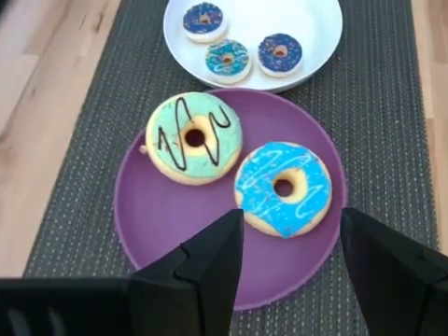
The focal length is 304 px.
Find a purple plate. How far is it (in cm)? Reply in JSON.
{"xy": [154, 244], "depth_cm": 25.2}
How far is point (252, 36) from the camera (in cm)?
34.5
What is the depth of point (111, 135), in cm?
30.3
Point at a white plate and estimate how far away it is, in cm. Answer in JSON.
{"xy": [316, 39], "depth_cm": 34.1}
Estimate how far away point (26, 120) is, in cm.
31.0
